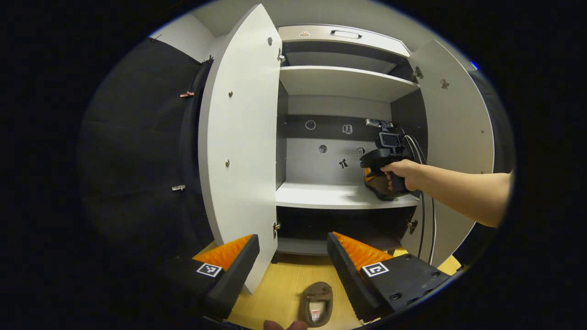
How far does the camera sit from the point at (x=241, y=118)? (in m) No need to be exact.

around 0.19 m

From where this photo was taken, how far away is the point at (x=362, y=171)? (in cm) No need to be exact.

around 62 cm

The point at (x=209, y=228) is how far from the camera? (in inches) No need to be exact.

around 35 in

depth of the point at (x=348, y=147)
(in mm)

around 617 mm

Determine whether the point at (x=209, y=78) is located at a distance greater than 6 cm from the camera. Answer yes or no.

yes

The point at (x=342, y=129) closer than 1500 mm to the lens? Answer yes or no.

yes

